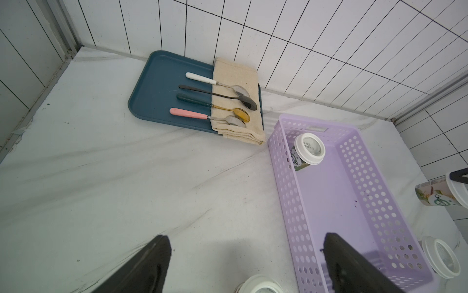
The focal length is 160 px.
**Question:** If you use the basket located at (335, 196) as a reference, is the dark blue tray located at (151, 100) on the left or the right in the photo? Format: JSON
**Answer:** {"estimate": "left"}

**Question:** Tell me if the basket located at (335, 196) is up or down from the dark blue tray located at (151, 100) in this photo. Format: JSON
**Answer:** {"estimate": "down"}

